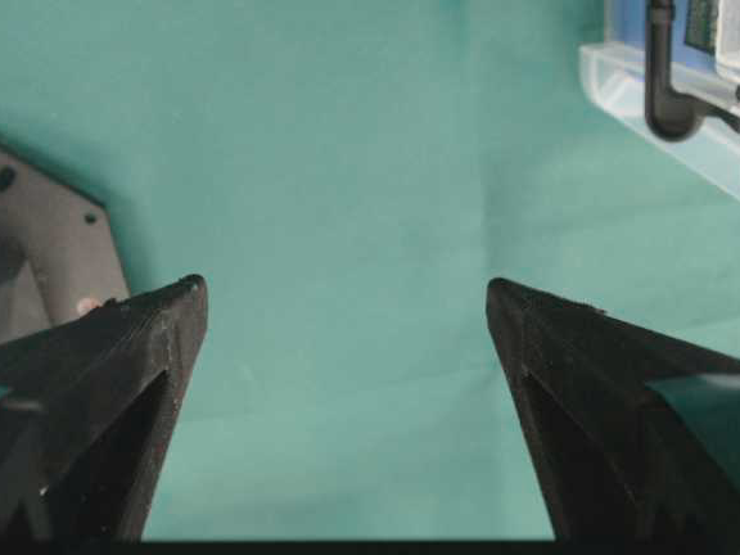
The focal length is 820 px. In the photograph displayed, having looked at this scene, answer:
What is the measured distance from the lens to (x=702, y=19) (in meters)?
0.307

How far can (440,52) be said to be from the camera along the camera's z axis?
15.03 inches

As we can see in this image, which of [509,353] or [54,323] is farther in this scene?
[54,323]

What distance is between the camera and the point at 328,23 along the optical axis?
1.206 feet

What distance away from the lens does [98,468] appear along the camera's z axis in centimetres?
12.9

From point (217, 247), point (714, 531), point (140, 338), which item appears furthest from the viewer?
point (217, 247)

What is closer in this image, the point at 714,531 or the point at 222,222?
the point at 714,531

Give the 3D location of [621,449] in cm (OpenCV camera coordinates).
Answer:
(3.2, 2.2, 10.6)

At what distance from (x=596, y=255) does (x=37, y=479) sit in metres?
0.388

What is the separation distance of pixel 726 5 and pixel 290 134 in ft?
0.663

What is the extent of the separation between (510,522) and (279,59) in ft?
1.050

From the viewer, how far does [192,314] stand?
0.153m

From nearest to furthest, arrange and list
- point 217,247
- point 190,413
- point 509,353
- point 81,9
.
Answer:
point 509,353 < point 81,9 < point 217,247 < point 190,413

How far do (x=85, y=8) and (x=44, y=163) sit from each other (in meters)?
0.074

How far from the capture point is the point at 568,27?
0.388 metres

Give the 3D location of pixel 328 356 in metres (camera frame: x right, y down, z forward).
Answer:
(-0.023, 0.043, 0.443)

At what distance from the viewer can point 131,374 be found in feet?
0.397

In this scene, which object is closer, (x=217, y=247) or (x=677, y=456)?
(x=677, y=456)

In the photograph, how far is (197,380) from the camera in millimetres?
436

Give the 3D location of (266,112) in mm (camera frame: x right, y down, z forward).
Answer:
(-48, -77, 380)

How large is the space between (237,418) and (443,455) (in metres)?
0.125

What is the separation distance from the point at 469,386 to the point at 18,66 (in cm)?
28.5

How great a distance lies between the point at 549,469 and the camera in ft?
0.440
